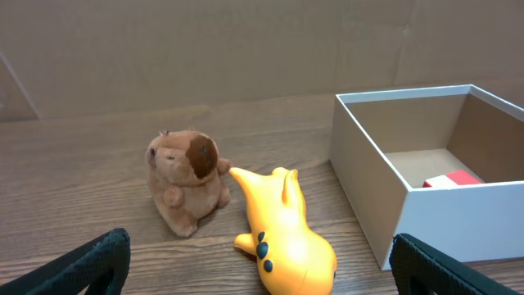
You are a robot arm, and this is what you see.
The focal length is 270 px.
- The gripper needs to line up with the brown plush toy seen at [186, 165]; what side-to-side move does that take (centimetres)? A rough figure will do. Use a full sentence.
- To line the gripper up with the brown plush toy seen at [186, 165], it needs to move 7 cm to the left.
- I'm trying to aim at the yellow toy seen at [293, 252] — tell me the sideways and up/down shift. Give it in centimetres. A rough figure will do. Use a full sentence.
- Before approaching the yellow toy seen at [293, 252], the arm must first move 2 cm to the right and 9 cm down.
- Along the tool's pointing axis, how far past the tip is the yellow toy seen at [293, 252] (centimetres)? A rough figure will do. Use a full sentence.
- Along where the gripper points, the separation between its tips and the yellow toy seen at [293, 252] is 8 cm.
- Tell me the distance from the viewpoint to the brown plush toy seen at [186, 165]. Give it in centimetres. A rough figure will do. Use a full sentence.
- The range from the camera to the brown plush toy seen at [186, 165] is 26 cm.
